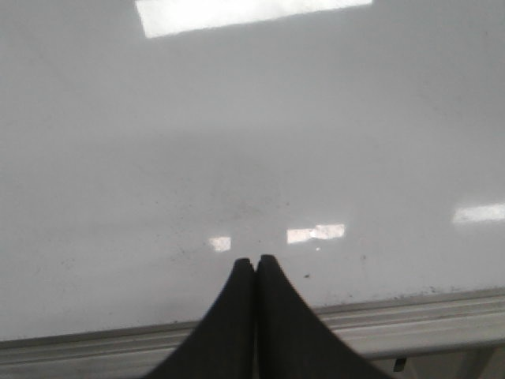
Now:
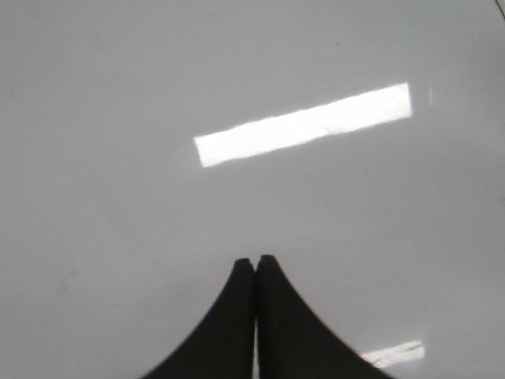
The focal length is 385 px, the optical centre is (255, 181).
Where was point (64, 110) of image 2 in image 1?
out of view
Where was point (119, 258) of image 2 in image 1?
[12, 70]
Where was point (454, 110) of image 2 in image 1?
out of view
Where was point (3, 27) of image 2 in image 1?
out of view
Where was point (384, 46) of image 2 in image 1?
out of view
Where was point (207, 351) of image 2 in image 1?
on the gripper
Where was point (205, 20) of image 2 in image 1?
out of view
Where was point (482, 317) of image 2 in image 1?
[435, 162]
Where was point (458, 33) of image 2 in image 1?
out of view
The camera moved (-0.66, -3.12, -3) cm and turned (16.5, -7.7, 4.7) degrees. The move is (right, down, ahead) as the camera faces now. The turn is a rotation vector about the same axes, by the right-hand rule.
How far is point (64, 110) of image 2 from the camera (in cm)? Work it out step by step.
In image 1: out of view, so can't triangulate
Depth by eye ≈ 25.1 cm
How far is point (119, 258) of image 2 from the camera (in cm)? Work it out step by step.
In image 1: (12, 70)
Lens distortion: small
Corrected for the turn = (12, 70) rotated by (-16.5, 7.7, -4.7) degrees = (82, 204)
Shift in y = 204 − 258 = -54 px
Pixels from centre = 204 − 181 = 23 px
Depth = (focal length × move down − pixels from centre × move ahead) / shift = (385 × (-3.12) − 23 × (-3)) / (-54) = (-1201.2 − (-69)) / (-54) = -1132.2 / (-54) = 21.0 cm
